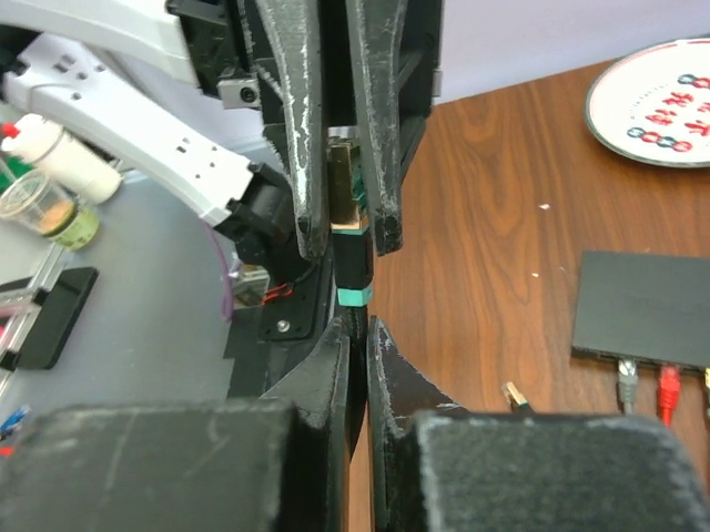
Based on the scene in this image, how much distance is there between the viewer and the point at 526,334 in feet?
1.35

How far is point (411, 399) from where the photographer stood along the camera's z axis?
8.3cm

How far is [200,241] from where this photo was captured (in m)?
0.66

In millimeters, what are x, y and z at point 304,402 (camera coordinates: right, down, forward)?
(-11, 24, 79)

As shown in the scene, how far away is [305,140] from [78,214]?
31.44 inches

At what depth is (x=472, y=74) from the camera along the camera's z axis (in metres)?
0.63

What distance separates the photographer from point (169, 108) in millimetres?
705

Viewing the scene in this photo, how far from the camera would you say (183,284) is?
2.021 ft

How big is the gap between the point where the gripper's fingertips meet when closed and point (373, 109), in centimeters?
7.8

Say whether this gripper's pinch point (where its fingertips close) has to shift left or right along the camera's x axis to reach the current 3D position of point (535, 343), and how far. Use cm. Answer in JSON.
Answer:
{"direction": "right", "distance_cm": 16.0}

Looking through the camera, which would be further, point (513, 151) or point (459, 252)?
point (513, 151)

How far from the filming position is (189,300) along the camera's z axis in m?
0.59

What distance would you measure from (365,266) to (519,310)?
34.8 centimetres

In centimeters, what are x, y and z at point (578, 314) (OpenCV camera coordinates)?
(18.7, 3.6, 37.9)

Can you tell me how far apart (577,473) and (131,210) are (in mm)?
867

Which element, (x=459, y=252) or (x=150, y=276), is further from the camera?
(x=150, y=276)

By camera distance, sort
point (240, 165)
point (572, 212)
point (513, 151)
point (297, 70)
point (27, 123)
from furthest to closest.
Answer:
1. point (27, 123)
2. point (513, 151)
3. point (572, 212)
4. point (240, 165)
5. point (297, 70)

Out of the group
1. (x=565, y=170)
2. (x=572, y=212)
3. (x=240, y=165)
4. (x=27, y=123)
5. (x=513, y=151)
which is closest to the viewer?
(x=240, y=165)

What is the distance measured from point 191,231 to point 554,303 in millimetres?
527

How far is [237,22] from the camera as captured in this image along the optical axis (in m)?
0.15

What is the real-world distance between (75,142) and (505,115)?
2.312 feet

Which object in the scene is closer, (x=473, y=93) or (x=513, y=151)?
(x=513, y=151)

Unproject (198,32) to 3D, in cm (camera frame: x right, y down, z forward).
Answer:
(-9.1, -13.2, 23.8)

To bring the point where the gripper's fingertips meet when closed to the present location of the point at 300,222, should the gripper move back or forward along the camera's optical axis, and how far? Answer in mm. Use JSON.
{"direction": "back", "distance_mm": 60}

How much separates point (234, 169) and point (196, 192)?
4.3 cm

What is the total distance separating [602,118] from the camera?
19.54 inches

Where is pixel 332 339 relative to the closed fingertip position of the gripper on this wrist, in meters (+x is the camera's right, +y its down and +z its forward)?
(-0.007, 0.001, -0.029)
